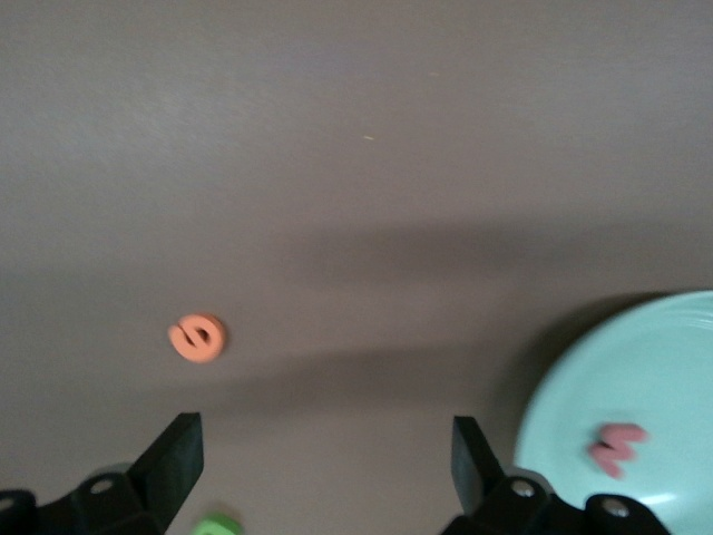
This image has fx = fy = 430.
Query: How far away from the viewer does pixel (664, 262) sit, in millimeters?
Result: 242
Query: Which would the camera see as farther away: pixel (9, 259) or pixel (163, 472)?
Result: pixel (9, 259)
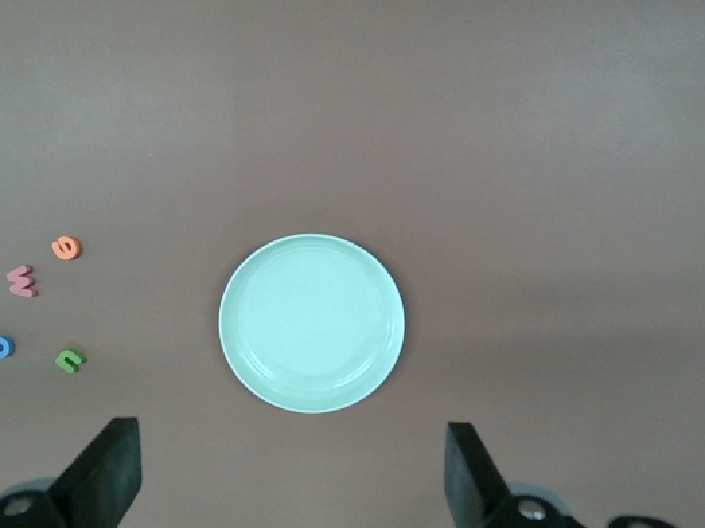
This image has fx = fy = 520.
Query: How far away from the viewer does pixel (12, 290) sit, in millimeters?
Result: 565
